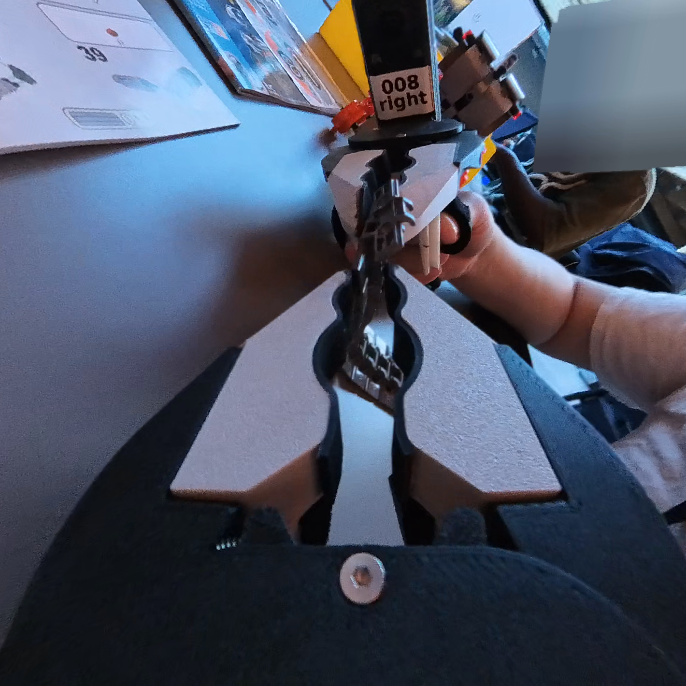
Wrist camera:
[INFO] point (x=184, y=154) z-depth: 19.1 centimeters
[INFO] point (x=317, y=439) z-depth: 7.5 centimeters
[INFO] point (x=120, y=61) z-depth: 18.5 centimeters
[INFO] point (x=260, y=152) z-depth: 24.4 centimeters
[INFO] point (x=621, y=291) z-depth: 38.0 centimeters
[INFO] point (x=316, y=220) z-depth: 26.0 centimeters
